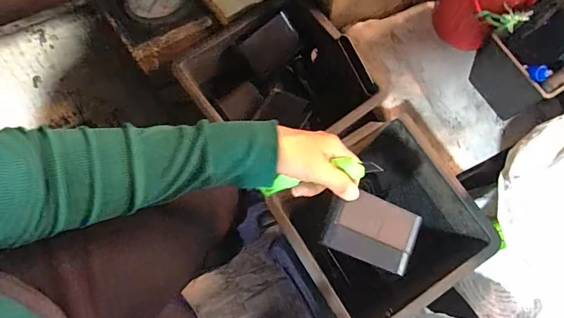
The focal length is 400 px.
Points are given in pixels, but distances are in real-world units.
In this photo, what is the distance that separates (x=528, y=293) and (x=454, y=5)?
54.2cm

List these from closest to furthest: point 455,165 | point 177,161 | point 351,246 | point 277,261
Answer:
1. point 177,161
2. point 351,246
3. point 455,165
4. point 277,261

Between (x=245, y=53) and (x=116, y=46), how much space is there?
30.2 centimetres

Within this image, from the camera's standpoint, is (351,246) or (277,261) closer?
(351,246)

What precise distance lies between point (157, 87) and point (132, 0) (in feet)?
1.087

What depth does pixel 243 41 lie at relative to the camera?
68.4cm

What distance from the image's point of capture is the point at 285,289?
99.7cm

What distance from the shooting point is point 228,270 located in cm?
103.5

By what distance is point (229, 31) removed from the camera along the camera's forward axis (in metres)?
0.680

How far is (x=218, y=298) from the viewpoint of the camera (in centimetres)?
101.4

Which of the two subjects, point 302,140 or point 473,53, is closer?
point 302,140

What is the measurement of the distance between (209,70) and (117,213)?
36.1 cm

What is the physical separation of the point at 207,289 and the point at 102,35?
633 millimetres

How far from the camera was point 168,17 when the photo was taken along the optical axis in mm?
624

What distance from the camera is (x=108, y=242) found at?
1.654 feet

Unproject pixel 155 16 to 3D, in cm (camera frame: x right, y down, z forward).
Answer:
(-18.5, -21.0, 60.7)

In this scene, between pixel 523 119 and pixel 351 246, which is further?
pixel 523 119

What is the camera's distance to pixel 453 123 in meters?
0.679

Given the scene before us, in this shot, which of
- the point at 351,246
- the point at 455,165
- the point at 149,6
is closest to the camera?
the point at 351,246

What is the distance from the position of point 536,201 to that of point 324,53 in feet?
1.341

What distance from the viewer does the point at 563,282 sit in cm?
61.4

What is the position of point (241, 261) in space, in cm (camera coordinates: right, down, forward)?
(-10.4, 26.4, 103.3)

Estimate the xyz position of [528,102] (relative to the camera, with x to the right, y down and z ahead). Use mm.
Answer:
(417, -96, 648)
